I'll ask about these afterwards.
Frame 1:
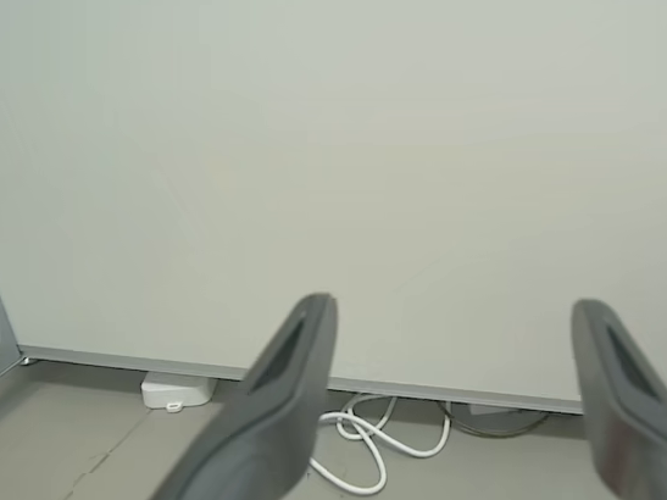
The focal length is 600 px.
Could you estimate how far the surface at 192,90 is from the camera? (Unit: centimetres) Around 68.8 centimeters.
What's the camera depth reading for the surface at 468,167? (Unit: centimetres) Around 62.1 centimeters.
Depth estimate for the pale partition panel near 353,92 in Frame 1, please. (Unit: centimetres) Around 62.9 centimeters.
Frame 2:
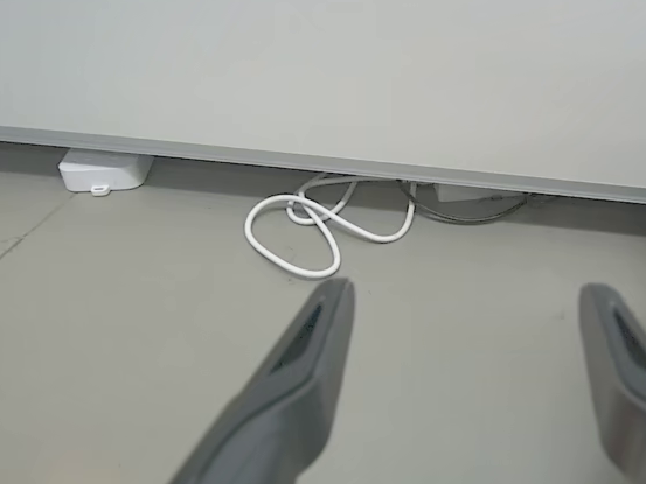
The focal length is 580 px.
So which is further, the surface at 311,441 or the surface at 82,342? The surface at 82,342.
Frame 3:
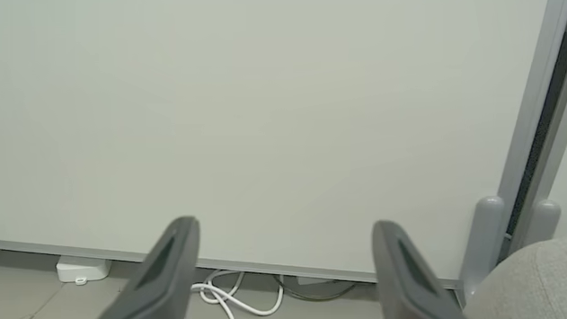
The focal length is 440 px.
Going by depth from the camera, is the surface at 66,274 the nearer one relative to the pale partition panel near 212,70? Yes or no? No.
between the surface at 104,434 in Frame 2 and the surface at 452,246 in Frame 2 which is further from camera The surface at 452,246 in Frame 2.
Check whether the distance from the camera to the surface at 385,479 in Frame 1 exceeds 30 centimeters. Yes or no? Yes.
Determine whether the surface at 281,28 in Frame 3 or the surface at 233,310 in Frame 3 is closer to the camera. The surface at 281,28 in Frame 3.
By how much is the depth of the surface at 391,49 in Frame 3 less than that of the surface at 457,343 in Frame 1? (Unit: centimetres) 12.3 centimeters.
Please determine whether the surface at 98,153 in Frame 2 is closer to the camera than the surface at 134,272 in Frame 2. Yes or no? No.
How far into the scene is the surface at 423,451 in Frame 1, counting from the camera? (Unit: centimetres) Around 75.6 centimeters.
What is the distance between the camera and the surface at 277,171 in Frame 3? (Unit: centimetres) Around 68.7 centimeters.
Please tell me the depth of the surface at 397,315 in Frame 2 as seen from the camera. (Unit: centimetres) Around 57.7 centimeters.
